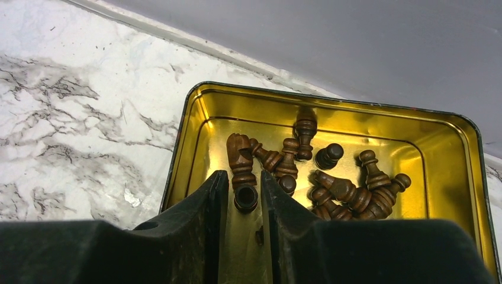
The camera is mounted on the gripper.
Give me the fingertip distance to the dark pawn seen at (330,154). Measure in mm.

59

How much more forward travel do the fingers need to be level with the shallow rectangular gold metal tin seen at (424,141)? Measure in mm.

36

Does the end effector need a leftward or rightward shift to align with the shallow rectangular gold metal tin seen at (424,141)?

right

